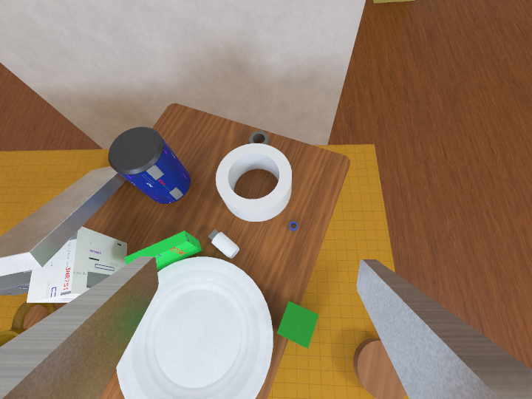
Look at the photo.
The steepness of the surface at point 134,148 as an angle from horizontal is 0°.
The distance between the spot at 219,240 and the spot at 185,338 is 13 centimeters.
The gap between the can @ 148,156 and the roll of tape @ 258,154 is 6 centimeters.
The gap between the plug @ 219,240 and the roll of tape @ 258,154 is 3 centimeters.
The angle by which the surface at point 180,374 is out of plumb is 90°.
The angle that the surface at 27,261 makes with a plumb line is 38°.
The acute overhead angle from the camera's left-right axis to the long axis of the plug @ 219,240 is 40°.
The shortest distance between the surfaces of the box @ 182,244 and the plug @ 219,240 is 2 centimeters.
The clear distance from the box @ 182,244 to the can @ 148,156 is 8 centimeters.
